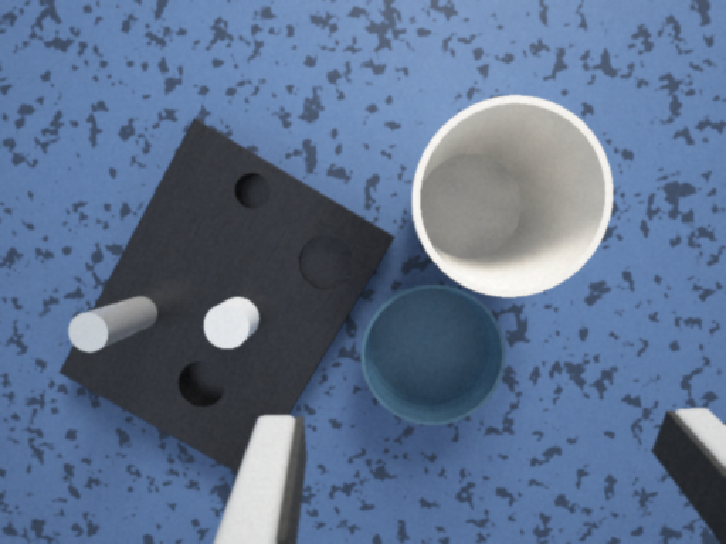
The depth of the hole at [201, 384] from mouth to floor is 1.0 cm.
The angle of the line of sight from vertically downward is 6°.
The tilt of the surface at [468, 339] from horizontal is 0°.
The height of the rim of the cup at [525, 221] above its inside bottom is 6.4 cm.
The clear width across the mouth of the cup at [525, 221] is 6.1 cm.
